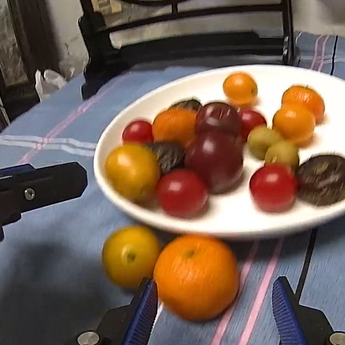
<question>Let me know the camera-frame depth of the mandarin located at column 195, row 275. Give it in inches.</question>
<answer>5.5 inches</answer>
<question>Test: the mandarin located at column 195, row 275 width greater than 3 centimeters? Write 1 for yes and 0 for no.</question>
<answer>1</answer>
